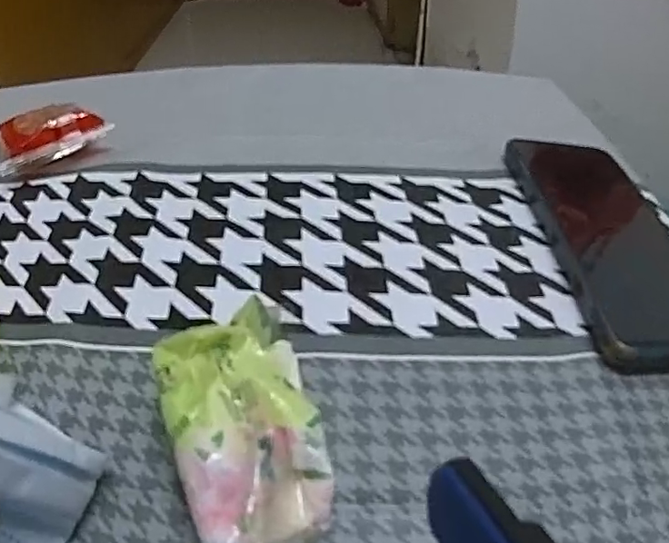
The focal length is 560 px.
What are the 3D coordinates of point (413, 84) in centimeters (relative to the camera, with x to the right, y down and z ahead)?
(6.4, -13.9, 40.2)

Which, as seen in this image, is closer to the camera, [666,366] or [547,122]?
[666,366]

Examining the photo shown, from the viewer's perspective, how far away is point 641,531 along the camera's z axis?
155 millimetres

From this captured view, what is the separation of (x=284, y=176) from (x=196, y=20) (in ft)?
10.411

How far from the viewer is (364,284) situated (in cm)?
23.6

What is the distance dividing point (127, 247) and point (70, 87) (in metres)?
0.232

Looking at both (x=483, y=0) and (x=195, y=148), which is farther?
(x=483, y=0)

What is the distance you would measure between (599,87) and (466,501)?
4.424ft

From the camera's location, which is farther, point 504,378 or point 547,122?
point 547,122

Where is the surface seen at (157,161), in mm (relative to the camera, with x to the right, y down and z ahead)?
(-100, -65, 306)

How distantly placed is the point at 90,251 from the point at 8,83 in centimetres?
139.9

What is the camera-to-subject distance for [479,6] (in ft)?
4.288

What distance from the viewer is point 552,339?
0.219 metres

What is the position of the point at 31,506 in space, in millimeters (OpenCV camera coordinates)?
(-76, 61, 119)

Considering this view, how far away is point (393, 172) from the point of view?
1.005ft

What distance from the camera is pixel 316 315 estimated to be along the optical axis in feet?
0.723

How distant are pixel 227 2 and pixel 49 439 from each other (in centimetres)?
374.9

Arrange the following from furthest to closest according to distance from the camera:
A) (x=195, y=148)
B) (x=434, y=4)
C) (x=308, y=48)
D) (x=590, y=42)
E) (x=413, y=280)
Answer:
(x=308, y=48), (x=434, y=4), (x=590, y=42), (x=195, y=148), (x=413, y=280)

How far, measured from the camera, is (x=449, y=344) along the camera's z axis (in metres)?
0.214

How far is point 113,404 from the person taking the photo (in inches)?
7.13

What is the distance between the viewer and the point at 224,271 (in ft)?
0.778

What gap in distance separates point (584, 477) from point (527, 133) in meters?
0.249

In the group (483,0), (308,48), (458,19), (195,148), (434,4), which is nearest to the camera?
(195,148)
